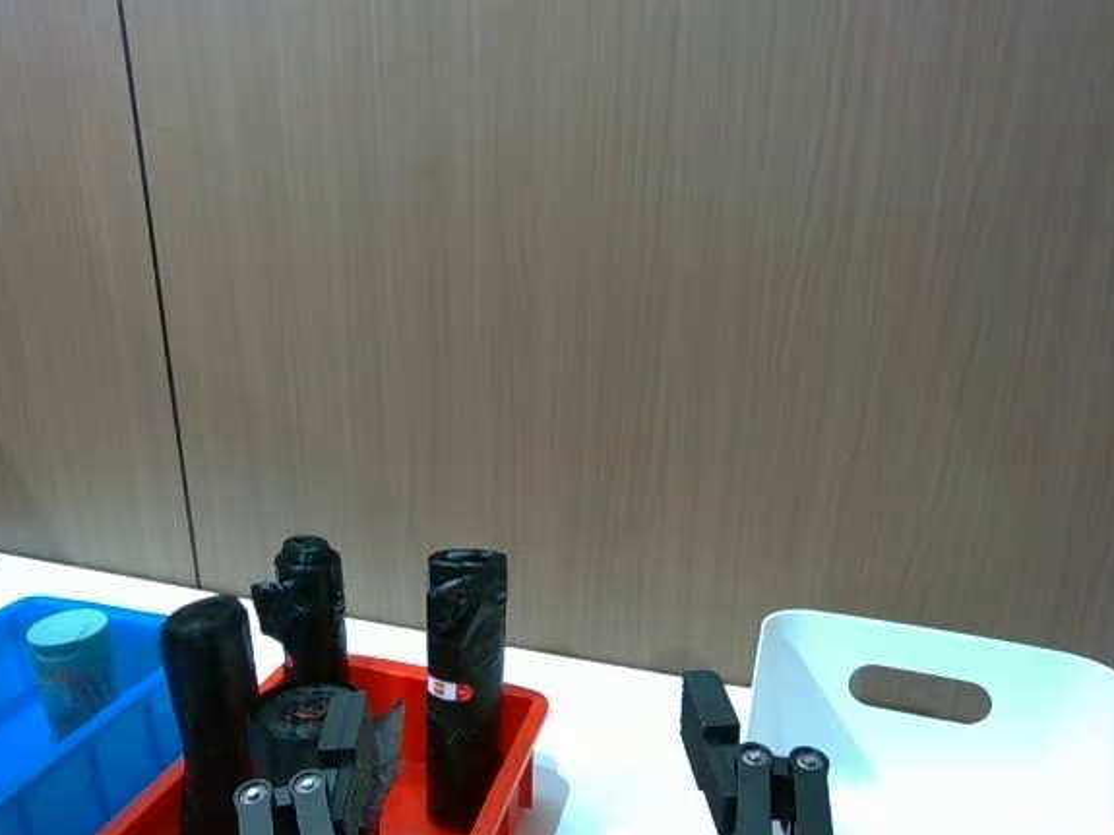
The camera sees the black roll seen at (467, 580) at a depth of 418 mm.
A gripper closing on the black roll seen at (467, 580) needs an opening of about 41 mm.
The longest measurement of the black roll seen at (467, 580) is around 164 mm.
